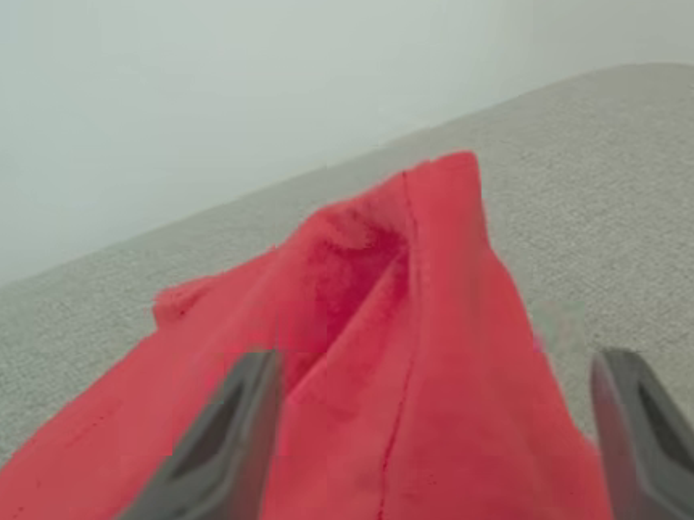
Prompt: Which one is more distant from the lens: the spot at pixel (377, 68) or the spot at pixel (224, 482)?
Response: Depth comparison of the spot at pixel (377, 68) and the spot at pixel (224, 482): the farther is the spot at pixel (377, 68).

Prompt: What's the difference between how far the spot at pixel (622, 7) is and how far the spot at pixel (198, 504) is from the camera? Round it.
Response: The spot at pixel (622, 7) sits deeper in the scene than the spot at pixel (198, 504), by 25 inches.

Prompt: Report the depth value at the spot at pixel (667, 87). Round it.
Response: From the lens, the spot at pixel (667, 87) is about 20 inches away.

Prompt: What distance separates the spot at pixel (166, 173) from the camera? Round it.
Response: Measured from the camera, the spot at pixel (166, 173) is 21 inches away.

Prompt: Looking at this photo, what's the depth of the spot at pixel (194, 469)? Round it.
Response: The distance between the lens and the spot at pixel (194, 469) is 3 inches.

